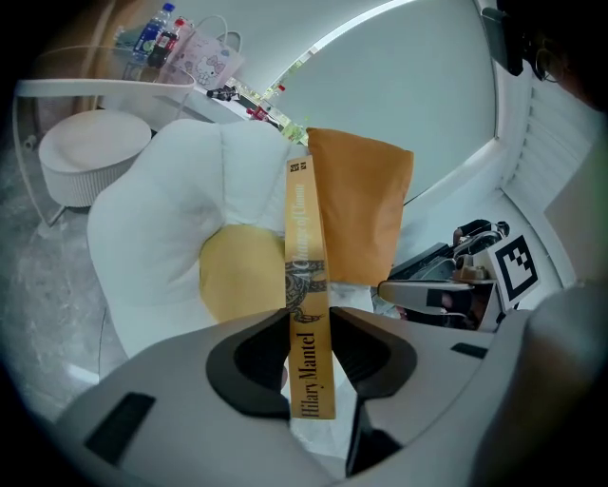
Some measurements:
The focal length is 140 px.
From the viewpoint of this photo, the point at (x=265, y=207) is 48 cm away.
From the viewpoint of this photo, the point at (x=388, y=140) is 89 cm away.
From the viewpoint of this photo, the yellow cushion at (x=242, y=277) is 31 cm away.
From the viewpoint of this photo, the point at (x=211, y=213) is 30 cm away.
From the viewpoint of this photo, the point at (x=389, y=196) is 39 cm away.
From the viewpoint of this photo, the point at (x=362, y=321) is 7 cm away.
